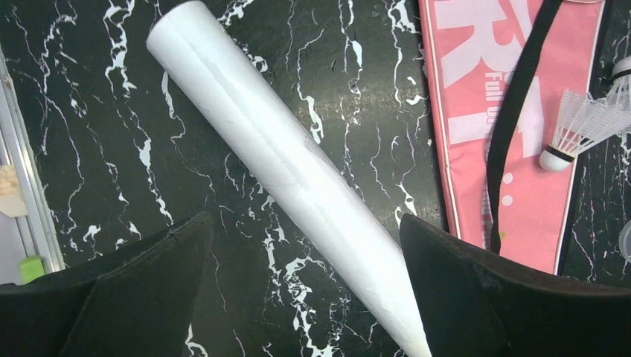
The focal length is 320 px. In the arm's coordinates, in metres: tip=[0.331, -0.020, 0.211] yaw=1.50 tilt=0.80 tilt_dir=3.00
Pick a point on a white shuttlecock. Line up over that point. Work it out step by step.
White shuttlecock: at (590, 120)
Going straight down, the gripper lands at: (295, 189)
Error right in the image ≈ 0.277 m
Error up in the image ≈ 0.063 m
Image right, in the arm's axes = (cos(yaw), sin(yaw)) = (cos(1.50), sin(1.50)) = (0.071, 0.997)
Image up, in the arm's axes = (-sin(yaw), cos(yaw)) = (-0.997, 0.071)
Move = error right × image right + error up × image up = 0.277 × (0.071, 0.997) + 0.063 × (-0.997, 0.071) = (-0.043, 0.281) m
Target = tip + move = (0.331, -0.020) + (-0.043, 0.281) = (0.288, 0.261) m
Length of the move = √((-0.043)² + 0.281²) = 0.284 m
Lined up before the move (within 0.02 m)? 0.284 ≥ 0.02, so no
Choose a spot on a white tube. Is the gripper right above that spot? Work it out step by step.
White tube: at (207, 65)
Going straight down, the gripper lands at: (295, 189)
Error right in the image ≈ -0.073 m
Error up in the image ≈ 0.103 m
Image right, in the arm's axes = (cos(yaw), sin(yaw)) = (cos(1.50), sin(1.50)) = (0.071, 0.997)
Image up, in the arm's axes = (-sin(yaw), cos(yaw)) = (-0.997, 0.071)
Move = error right × image right + error up × image up = -0.073 × (0.071, 0.997) + 0.103 × (-0.997, 0.071) = (-0.108, -0.065) m
Target = tip + move = (0.331, -0.020) + (-0.108, -0.065) = (0.223, -0.085) m
Length of the move = √((-0.108)² + (-0.065)²) = 0.126 m
Lined up (within 0.02 m)? 0.126 ≥ 0.02, so no
